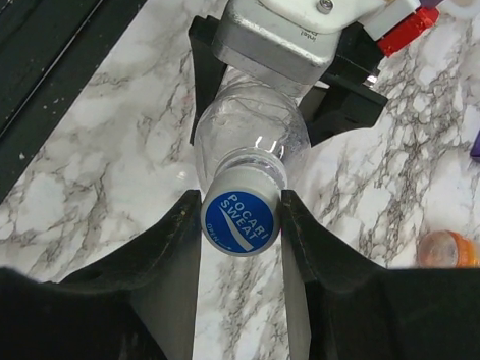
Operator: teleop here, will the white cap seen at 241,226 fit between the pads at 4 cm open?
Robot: Yes.
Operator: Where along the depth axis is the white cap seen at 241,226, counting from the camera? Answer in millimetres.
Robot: 141 mm.
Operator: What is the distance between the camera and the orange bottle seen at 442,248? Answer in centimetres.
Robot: 49.2 cm.
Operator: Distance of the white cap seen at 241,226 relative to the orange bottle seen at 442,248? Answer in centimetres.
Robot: 43.2 cm.
